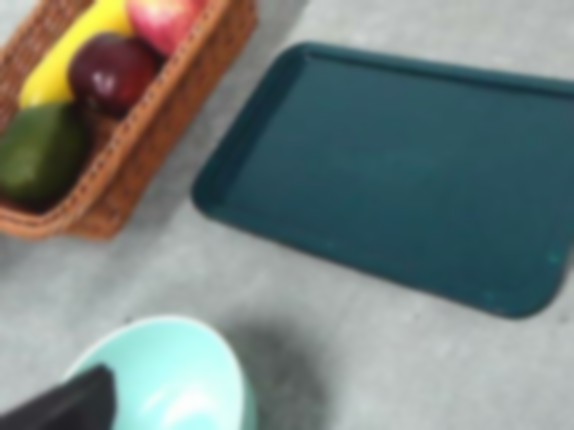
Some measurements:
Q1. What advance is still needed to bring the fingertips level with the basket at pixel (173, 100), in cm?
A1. 40.2

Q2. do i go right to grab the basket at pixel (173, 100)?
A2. No.

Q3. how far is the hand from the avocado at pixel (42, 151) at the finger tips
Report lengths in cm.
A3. 44.0

